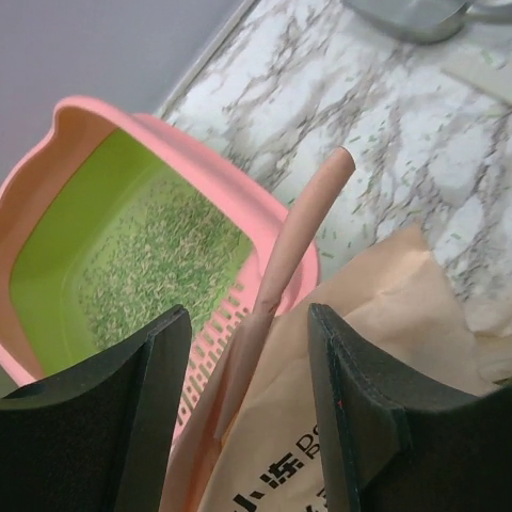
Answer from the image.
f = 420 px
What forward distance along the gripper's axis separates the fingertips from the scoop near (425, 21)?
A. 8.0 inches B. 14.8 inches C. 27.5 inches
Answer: B. 14.8 inches
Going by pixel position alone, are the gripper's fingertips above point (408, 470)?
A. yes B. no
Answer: A. yes
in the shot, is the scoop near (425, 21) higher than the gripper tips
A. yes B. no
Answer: A. yes
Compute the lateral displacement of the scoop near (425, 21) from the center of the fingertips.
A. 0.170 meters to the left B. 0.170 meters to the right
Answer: B. 0.170 meters to the right
